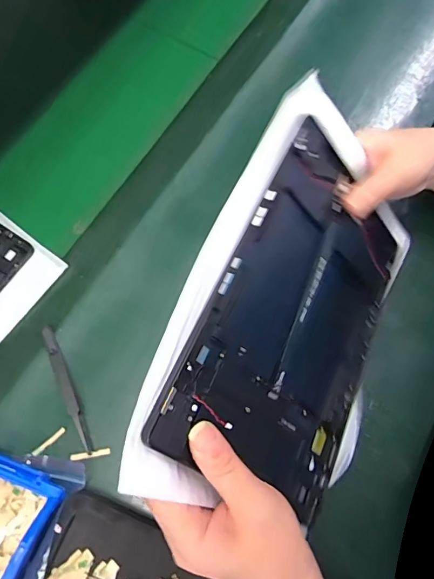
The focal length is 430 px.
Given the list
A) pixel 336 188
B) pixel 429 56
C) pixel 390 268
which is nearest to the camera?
pixel 336 188

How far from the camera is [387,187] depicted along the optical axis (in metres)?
0.320

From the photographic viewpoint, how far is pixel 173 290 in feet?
1.320

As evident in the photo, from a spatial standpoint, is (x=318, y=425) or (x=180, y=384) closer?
(x=180, y=384)

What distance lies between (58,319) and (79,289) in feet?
0.105

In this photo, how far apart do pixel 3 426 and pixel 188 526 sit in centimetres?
21.7

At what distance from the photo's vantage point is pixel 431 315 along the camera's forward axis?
15.69 inches

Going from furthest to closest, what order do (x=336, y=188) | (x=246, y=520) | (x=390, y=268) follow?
(x=390, y=268) > (x=336, y=188) > (x=246, y=520)

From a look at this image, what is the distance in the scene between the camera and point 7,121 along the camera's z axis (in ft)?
2.218

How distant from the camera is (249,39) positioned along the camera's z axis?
49.5 centimetres

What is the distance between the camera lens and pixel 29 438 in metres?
0.359

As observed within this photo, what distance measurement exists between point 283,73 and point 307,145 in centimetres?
23.6

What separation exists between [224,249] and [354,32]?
0.387m

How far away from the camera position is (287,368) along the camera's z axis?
0.915ft

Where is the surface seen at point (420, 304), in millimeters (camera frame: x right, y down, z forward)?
(191, 14, 405)

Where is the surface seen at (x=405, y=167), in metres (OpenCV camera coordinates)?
(0.140, -0.091, 0.320)

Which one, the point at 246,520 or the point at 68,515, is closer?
the point at 246,520

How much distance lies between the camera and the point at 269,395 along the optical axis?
0.266 m

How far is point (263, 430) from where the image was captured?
26.3cm

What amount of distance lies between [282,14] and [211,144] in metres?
0.207

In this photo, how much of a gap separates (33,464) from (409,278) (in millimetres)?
373

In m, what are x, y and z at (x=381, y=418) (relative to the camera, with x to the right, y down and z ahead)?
(0.139, 0.109, 0.365)

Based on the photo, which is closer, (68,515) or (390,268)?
(68,515)
